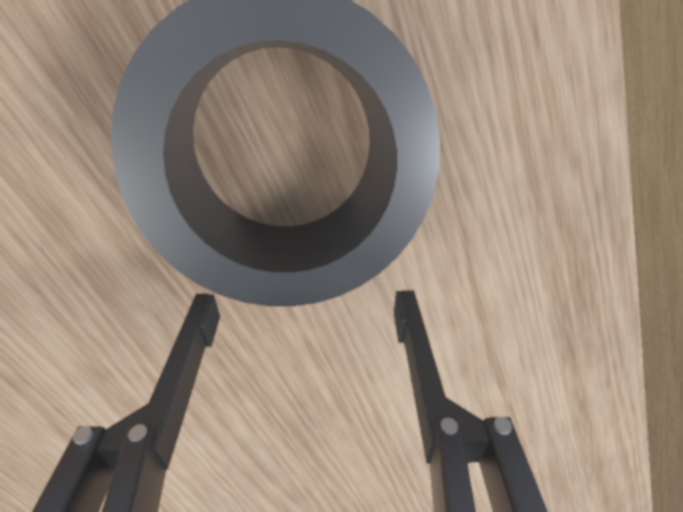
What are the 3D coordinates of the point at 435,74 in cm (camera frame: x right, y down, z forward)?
(4.0, -7.8, 17.0)

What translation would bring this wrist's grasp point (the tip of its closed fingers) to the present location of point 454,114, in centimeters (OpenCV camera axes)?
(6.5, -8.3, 1.8)

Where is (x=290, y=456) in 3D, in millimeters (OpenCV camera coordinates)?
(-33, 131, 258)

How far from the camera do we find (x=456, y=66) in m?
0.169

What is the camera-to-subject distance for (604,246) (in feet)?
0.724

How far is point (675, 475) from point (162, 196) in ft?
7.804

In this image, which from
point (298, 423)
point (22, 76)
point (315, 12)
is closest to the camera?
point (315, 12)

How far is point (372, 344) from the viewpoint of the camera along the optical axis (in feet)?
0.748

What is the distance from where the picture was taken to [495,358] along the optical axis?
0.806 feet

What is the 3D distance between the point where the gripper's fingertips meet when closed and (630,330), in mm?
219

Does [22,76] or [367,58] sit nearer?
[367,58]

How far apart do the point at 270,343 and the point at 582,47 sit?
0.205 meters

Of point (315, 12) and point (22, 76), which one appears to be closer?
point (315, 12)

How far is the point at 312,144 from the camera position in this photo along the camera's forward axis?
6.90 inches

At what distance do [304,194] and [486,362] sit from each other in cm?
15.5

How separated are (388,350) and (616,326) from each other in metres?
0.146

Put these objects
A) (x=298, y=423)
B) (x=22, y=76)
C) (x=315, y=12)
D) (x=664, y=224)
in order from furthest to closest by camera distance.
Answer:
(x=664, y=224) → (x=298, y=423) → (x=22, y=76) → (x=315, y=12)

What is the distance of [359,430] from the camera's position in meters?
0.256

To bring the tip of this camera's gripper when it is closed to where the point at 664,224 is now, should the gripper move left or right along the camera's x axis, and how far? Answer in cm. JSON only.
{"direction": "right", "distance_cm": 93.9}

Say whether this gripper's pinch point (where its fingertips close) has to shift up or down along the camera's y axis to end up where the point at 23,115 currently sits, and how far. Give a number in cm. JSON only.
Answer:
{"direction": "up", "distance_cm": 7.4}

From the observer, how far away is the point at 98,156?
16.5 centimetres

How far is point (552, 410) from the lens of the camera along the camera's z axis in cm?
27.4

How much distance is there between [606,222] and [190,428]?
0.865 ft

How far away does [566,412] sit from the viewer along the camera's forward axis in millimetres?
277

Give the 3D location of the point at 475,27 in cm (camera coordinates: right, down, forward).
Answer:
(5.5, -9.5, 16.4)

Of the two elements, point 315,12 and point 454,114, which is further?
point 454,114

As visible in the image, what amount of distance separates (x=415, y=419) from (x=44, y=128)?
0.823 feet
